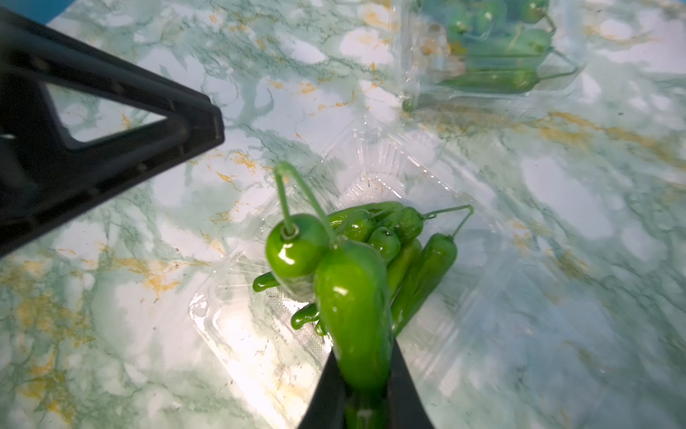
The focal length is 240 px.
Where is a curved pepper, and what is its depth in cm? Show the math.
Position in the image: (365, 334)
Endpoints: (320, 318), (389, 311)
Span in pixels = √((389 − 320)² + (318 − 311)²) = 69 px
Real span ≈ 1.9 cm
Depth = focal length × real span ÷ span in pixels = 240 × 1.9 ÷ 69 = 6.6 cm
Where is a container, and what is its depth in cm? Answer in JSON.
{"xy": [482, 51], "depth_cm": 18.1}
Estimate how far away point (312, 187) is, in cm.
22.0
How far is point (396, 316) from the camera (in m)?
0.171
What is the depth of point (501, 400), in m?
0.173
